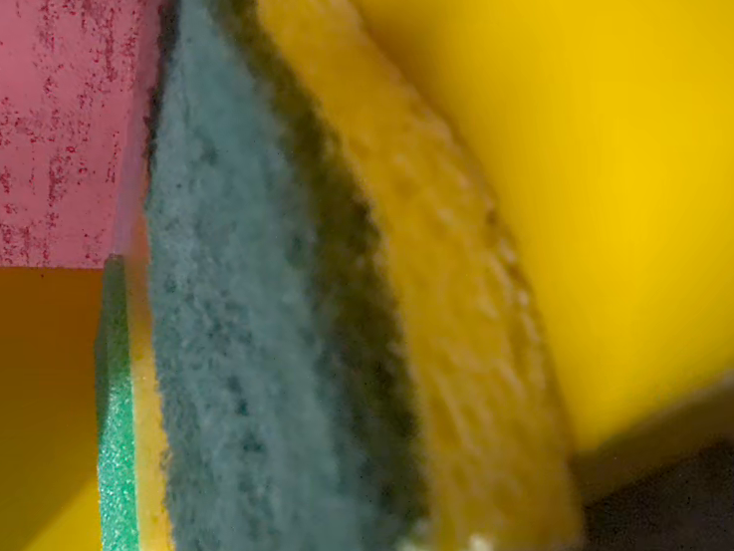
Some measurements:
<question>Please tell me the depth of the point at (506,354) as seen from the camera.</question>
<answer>63 mm</answer>
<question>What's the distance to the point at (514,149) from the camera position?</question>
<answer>71 mm</answer>
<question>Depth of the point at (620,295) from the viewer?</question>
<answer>60 mm</answer>
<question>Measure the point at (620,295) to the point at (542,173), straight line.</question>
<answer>14 mm</answer>
